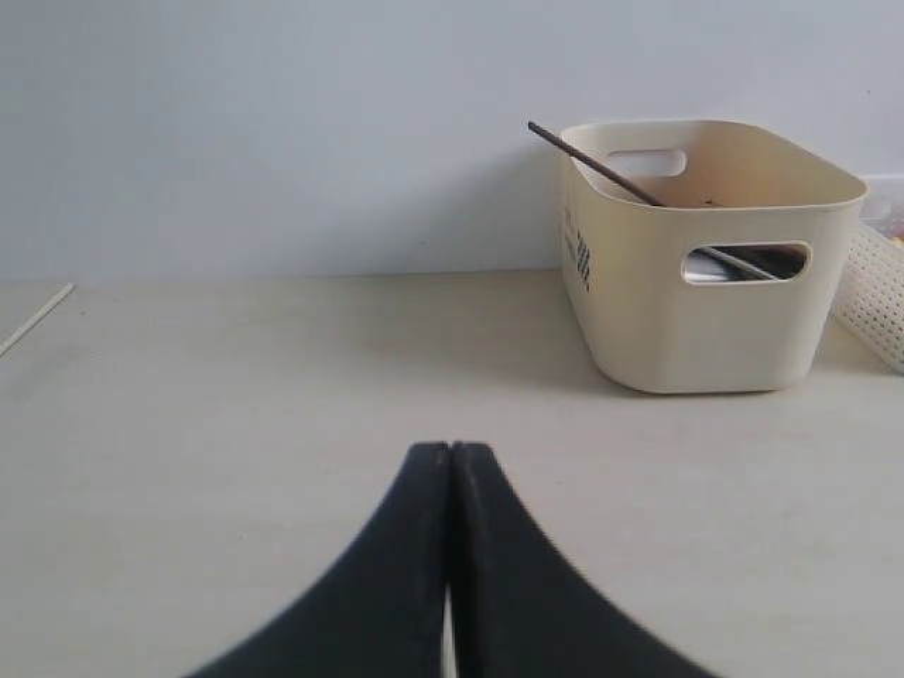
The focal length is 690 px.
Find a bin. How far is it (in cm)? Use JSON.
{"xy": [699, 302], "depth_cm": 46.0}
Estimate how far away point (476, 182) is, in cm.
66.2
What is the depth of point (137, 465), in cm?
45.4
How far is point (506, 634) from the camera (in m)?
0.065
